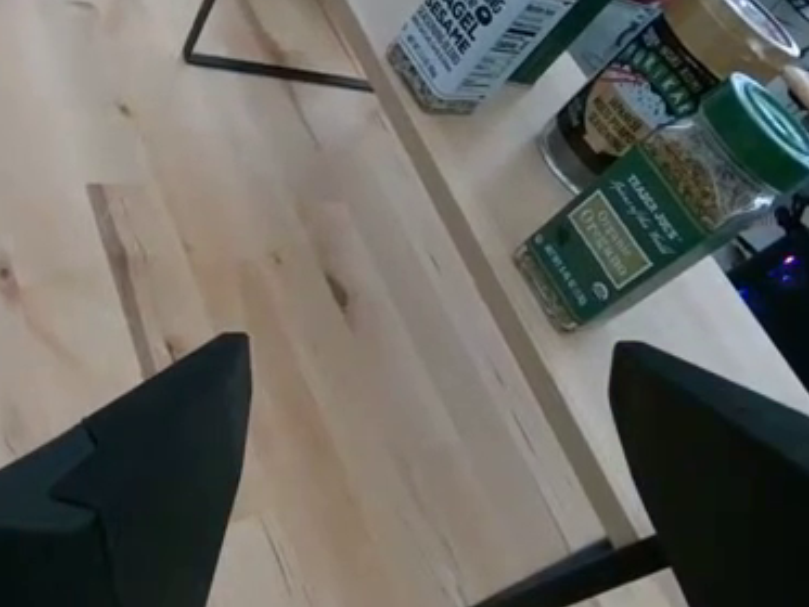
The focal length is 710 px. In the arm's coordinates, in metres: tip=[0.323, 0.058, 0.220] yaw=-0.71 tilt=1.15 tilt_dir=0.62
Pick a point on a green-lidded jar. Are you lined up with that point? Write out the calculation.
Green-lidded jar: pixel (729, 157)
Where the gripper would land if lowered vertically: below the image
Gap right in the image ≈ 0.122 m
Gap up in the image ≈ 0.118 m
Image right, in the arm's axes = (cos(yaw), sin(yaw)) = (cos(-0.71), sin(-0.71)) = (0.758, -0.652)
Image up, in the arm's axes = (-sin(yaw), cos(yaw)) = (0.652, 0.758)
Move = gap right * image right + gap up * image up = 0.122 * (0.758, -0.652) + 0.118 * (0.652, 0.758) = (0.169, 0.010) m
Goal = tip + move = (0.323, 0.058) + (0.169, 0.010) = (0.492, 0.068) m
Length of the move = sqrt(0.169^2 + 0.010^2) = 0.169 m
Lined up (within 0.02 m)? 0.169 >= 0.02, so no
